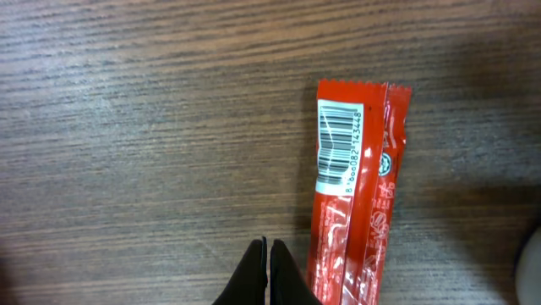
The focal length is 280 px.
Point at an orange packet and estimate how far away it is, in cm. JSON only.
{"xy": [350, 101], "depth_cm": 9.1}
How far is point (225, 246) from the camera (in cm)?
11.4
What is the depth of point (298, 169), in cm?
10.7
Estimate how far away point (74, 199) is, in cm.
11.3
